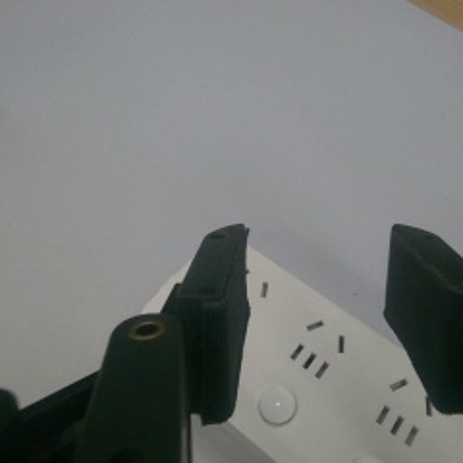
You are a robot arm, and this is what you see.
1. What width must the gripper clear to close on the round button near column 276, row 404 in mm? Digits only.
15
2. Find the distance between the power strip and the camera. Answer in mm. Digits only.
166
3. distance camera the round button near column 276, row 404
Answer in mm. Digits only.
165
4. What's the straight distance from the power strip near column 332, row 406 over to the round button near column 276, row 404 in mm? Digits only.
22
